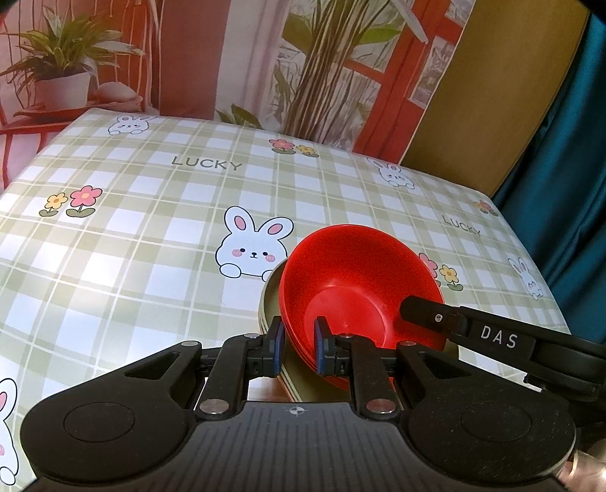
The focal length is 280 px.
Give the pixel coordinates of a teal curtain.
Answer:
(568, 151)

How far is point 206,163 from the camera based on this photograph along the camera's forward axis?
1.087 feet

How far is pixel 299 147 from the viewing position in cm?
42.7

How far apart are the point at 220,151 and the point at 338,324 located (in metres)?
0.282

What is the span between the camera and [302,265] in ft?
0.586

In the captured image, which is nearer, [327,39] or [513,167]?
[327,39]

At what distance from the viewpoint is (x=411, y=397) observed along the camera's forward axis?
0.228 feet

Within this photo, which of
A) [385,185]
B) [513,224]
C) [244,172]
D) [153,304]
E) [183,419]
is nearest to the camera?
[183,419]

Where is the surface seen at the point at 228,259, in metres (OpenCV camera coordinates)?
(-0.060, 0.005, 0.244)

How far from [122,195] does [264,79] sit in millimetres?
306

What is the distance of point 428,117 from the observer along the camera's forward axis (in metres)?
0.450

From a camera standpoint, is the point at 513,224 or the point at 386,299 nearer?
the point at 386,299

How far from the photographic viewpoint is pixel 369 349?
0.299 ft

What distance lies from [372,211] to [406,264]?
0.564 feet

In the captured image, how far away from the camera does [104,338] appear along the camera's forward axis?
0.538 ft

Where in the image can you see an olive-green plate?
(271, 299)

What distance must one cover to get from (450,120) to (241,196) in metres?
0.439

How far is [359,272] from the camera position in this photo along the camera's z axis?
0.685 ft

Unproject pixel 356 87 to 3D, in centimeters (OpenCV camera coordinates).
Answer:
(10.4, -28.3, 41.5)
